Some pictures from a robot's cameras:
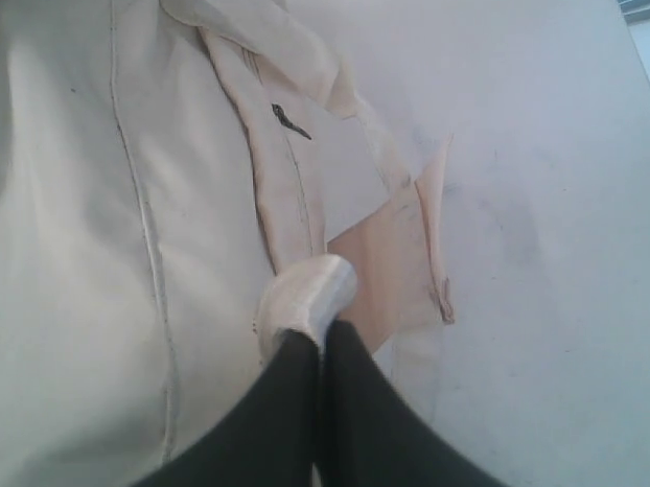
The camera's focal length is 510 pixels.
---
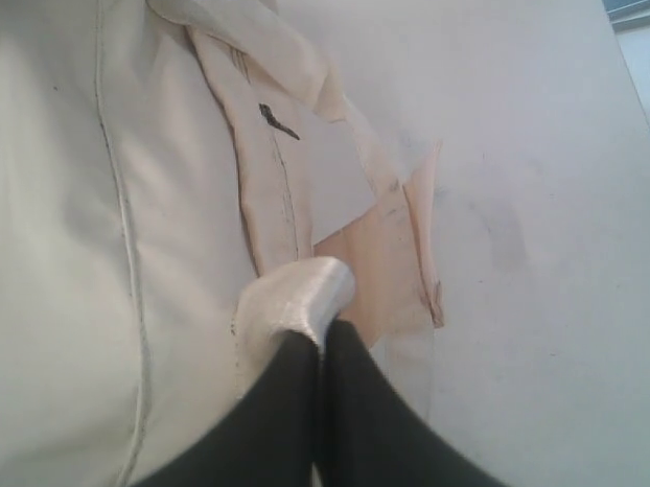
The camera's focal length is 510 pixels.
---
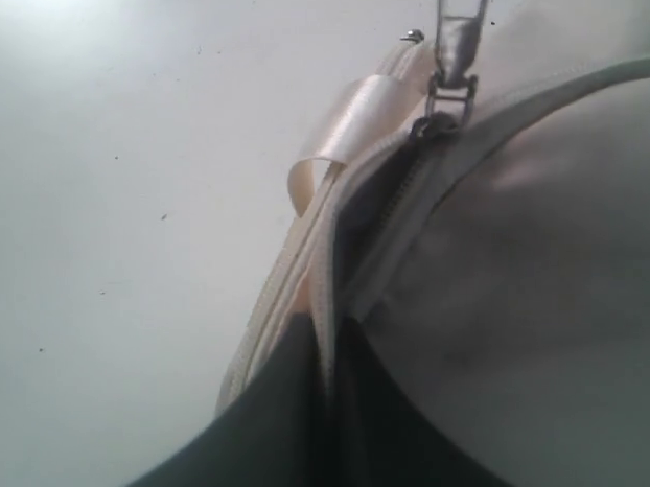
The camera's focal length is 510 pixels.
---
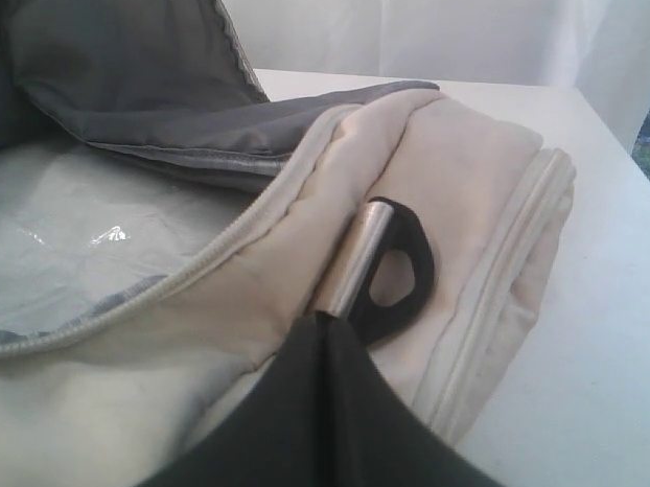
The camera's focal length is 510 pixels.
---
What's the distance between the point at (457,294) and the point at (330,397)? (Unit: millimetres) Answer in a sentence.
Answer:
It comes to 82 mm.
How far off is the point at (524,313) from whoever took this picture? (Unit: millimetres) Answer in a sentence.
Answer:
The camera is 176 mm from the point at (524,313).
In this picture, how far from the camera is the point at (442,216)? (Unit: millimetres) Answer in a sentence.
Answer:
I'd say 178 mm.
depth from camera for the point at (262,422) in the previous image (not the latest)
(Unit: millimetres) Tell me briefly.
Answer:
About 76 mm from the camera.
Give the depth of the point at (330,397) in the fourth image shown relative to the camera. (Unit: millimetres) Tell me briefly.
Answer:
92 mm from the camera.
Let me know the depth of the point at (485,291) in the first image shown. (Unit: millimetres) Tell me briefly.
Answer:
About 388 mm.
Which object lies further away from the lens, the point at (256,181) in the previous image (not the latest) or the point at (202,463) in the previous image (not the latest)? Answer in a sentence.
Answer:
I'd go with the point at (256,181) in the previous image (not the latest).
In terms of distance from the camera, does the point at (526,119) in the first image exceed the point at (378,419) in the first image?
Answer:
yes
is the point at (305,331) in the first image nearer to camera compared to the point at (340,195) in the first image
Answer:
yes
